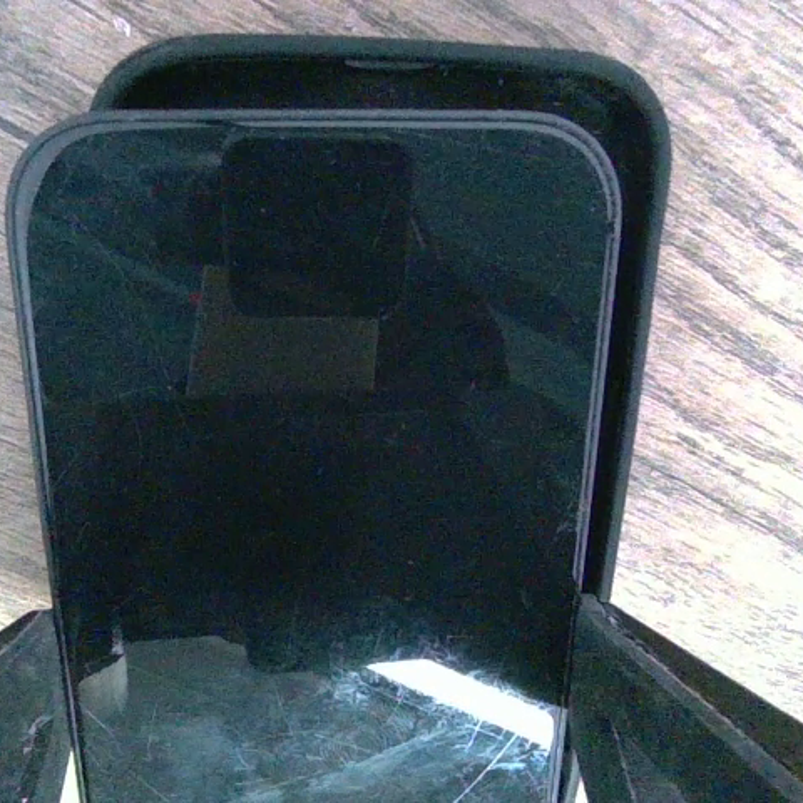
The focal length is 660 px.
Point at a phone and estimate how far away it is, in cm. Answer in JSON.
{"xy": [315, 330], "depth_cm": 7.7}
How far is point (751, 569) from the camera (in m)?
0.118
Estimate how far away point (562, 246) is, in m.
0.076
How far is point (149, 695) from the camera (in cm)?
8.8
